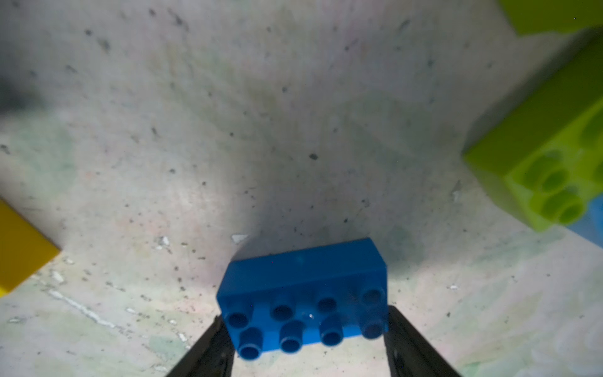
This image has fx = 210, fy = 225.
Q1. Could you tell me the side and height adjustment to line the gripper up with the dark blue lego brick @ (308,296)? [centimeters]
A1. I'd say 0.1 centimeters right and 2.1 centimeters up.

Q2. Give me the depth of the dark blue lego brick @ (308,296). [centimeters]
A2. Close to 8.0 centimeters.

